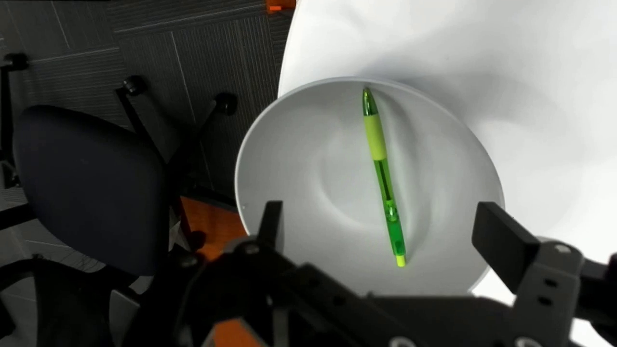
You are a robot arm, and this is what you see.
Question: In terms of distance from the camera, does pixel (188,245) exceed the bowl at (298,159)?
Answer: yes

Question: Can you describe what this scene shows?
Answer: A pale, round bowl sits on a white surface with a green pen lying inside it. Black gripper fingers reach in from the bottom and right of the view. On the left, a dark office chair stands on a dark grey floor.

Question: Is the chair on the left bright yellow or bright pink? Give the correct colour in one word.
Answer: Black

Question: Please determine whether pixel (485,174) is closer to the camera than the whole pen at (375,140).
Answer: yes

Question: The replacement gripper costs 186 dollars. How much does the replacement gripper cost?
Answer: The replacement gripper costs 186 dollars.

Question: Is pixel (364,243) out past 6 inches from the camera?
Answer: yes

